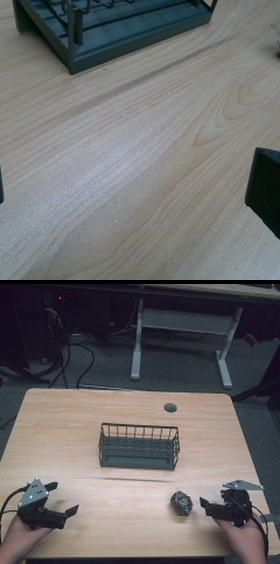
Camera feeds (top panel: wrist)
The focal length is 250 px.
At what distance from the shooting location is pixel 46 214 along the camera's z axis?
129 mm

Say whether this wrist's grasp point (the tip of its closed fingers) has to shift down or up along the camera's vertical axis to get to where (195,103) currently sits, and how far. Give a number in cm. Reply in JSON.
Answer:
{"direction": "up", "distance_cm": 3.8}

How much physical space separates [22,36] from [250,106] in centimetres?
22.8

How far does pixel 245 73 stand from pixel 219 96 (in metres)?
0.06

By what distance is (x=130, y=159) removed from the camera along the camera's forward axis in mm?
167

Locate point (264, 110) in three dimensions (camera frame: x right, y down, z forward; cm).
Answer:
(10.4, -2.5, 23.6)

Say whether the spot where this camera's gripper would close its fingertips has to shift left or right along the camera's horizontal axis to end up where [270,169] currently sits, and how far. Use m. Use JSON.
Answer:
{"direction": "right", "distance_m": 0.050}

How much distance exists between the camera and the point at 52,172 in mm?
147

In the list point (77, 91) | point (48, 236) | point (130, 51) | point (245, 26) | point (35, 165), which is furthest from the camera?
point (245, 26)

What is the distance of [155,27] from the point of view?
0.28 meters

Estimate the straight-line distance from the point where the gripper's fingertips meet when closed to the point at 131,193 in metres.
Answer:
0.04

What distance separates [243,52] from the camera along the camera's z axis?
308mm

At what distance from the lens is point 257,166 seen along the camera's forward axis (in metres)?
0.09

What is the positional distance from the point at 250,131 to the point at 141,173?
0.10 metres

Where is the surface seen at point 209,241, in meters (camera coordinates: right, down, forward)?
(0.036, 0.054, 0.141)

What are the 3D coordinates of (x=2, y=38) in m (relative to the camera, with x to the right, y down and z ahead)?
(-0.138, -0.104, 0.236)

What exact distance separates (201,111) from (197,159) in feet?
0.17

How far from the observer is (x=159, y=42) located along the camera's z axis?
0.948 ft

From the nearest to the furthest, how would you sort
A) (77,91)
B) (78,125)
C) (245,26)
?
(78,125), (77,91), (245,26)

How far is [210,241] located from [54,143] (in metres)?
0.11

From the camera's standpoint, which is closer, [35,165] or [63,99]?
[35,165]

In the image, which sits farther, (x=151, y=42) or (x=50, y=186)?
(x=151, y=42)

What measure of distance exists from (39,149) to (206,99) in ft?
0.48

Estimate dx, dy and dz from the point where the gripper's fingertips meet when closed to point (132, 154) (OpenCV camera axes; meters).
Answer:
(0.004, 0.002, 0.056)

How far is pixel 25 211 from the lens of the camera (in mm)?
127

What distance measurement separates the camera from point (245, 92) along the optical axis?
0.818 ft

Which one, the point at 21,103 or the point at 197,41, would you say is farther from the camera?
the point at 197,41
